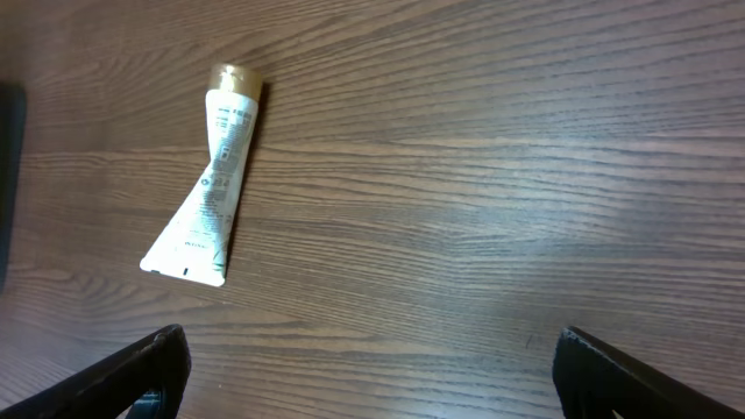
the gold cap offset above or below gripper aim (wrist camera): up by 0.035 meters
the gold cap left-right relation to gripper: left
the gold cap approach depth from the fingertips: 0.286 meters
